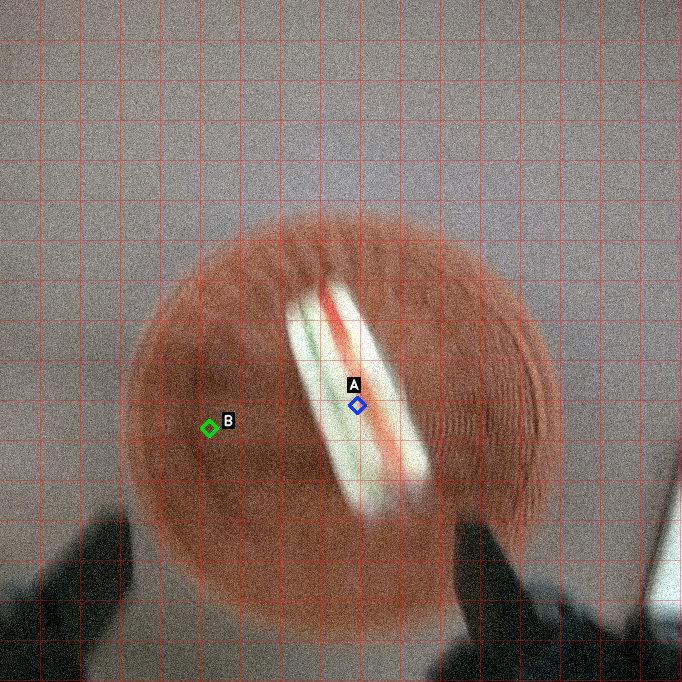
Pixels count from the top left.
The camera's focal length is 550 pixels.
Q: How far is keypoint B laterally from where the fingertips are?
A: left: 8 centimetres
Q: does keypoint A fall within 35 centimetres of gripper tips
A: yes
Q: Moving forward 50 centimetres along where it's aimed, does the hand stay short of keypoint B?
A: no
